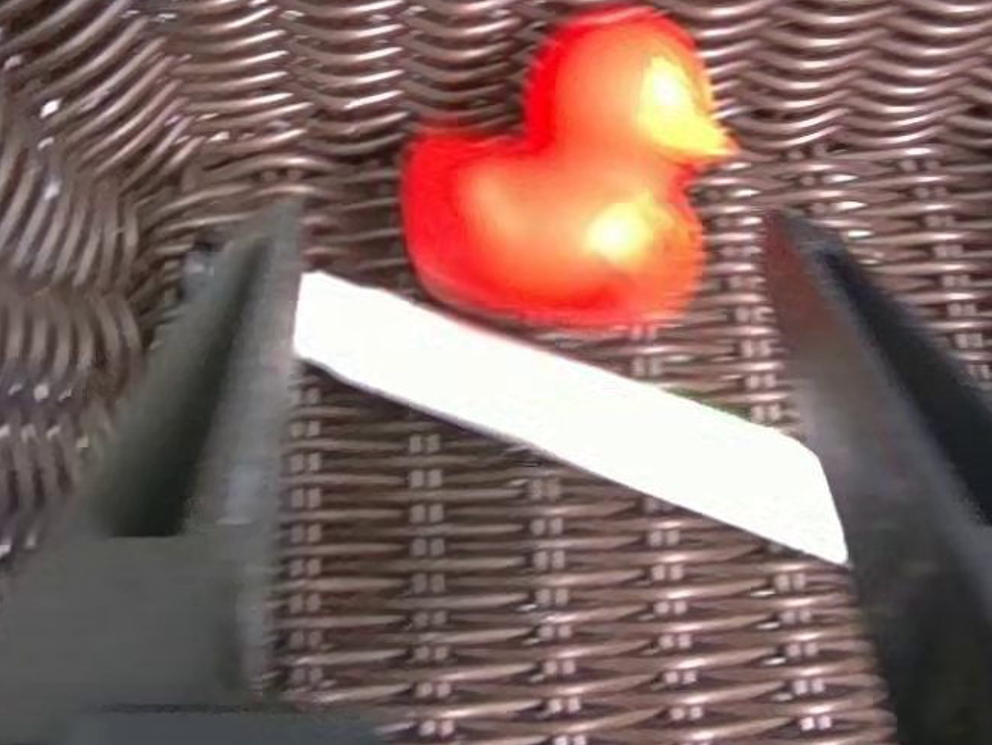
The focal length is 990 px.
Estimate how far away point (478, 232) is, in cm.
15.9
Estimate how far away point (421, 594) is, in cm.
17.3
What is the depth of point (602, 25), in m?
0.16
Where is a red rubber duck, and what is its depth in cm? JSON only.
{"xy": [550, 220], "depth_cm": 15.5}
